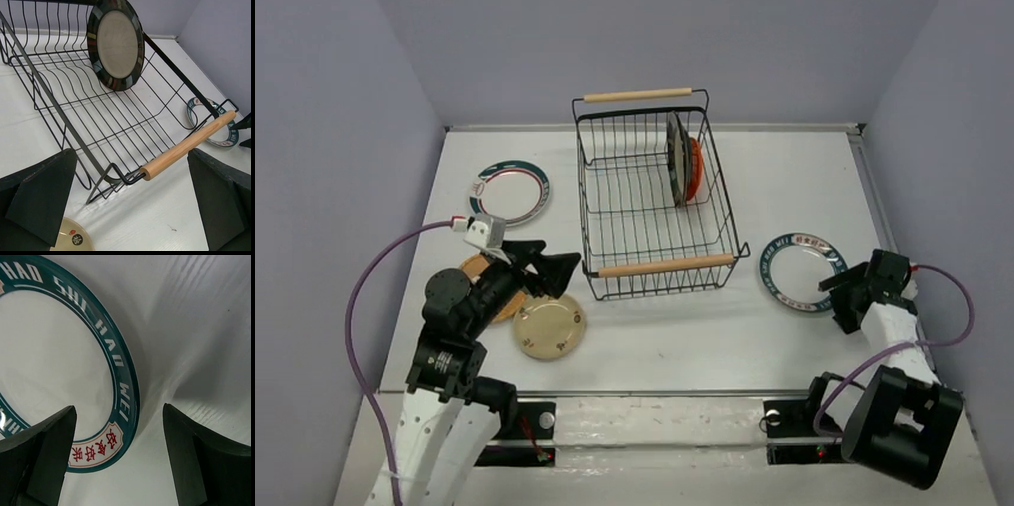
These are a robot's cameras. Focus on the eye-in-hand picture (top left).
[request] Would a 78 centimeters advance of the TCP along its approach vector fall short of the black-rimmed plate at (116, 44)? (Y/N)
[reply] N
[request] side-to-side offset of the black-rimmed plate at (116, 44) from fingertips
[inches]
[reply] 2.1 inches left
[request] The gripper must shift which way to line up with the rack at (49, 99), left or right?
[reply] left
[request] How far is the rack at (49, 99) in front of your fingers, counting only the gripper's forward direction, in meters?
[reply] 0.153 meters
